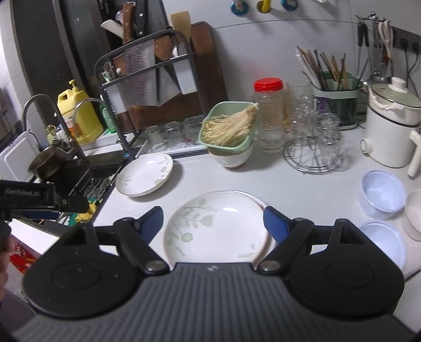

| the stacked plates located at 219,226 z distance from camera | 14 inches |
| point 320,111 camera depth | 18 inches |
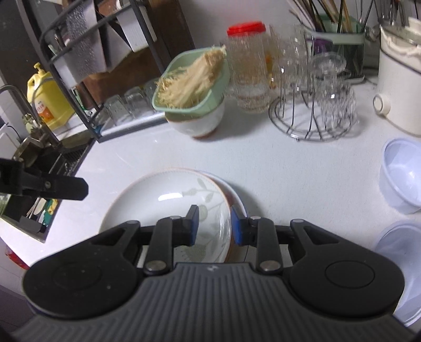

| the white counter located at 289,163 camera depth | 11 inches |
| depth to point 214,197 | 9 inches |
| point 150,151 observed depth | 16 inches |
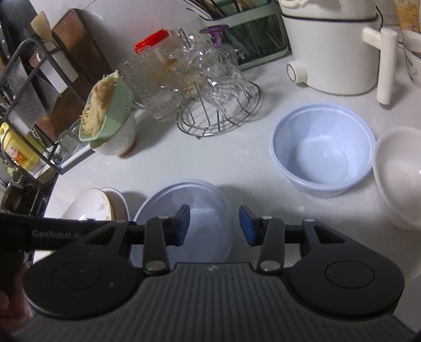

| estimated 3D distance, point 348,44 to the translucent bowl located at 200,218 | 12 inches |
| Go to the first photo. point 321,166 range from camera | 17 inches |
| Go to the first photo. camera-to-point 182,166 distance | 22 inches |
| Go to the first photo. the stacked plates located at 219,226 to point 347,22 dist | 29 inches |
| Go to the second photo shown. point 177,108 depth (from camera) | 13 inches |
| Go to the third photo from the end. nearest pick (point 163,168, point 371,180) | point 371,180 |
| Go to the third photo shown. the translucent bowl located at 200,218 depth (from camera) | 8 inches |
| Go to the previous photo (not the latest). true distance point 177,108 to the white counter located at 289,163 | 8 inches |
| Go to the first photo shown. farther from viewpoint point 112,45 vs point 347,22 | point 112,45 |
